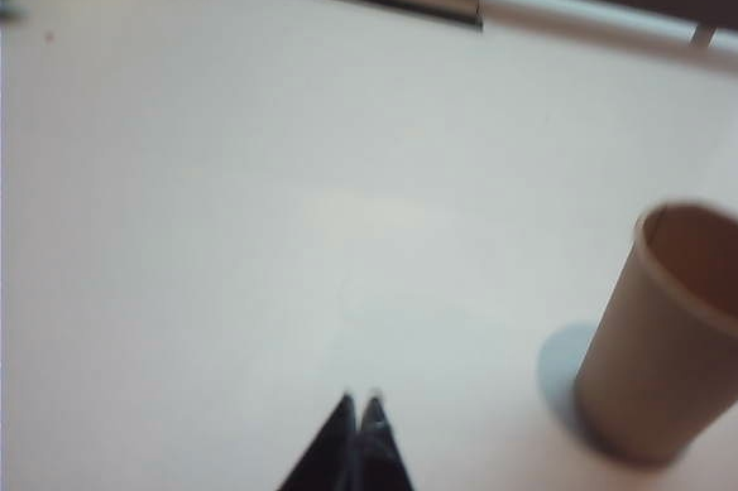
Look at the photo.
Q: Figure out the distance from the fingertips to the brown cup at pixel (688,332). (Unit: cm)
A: 15.0 cm.
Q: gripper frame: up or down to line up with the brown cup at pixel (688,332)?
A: Down.
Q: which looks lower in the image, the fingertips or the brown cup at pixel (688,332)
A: The fingertips.
